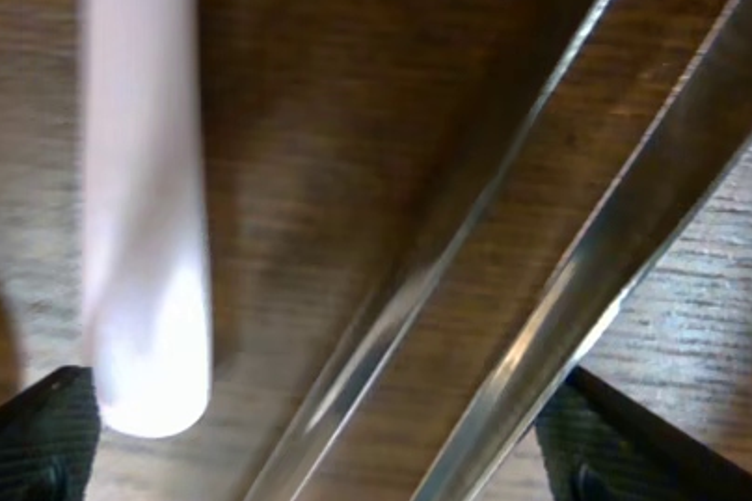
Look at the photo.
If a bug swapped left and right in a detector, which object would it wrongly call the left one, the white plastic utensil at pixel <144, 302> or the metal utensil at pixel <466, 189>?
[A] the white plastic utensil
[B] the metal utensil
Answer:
[B] the metal utensil
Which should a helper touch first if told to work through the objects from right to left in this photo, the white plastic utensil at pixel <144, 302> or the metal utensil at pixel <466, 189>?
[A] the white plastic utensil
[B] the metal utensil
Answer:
[B] the metal utensil
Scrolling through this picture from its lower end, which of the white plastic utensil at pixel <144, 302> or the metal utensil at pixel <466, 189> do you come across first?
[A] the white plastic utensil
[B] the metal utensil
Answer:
[A] the white plastic utensil
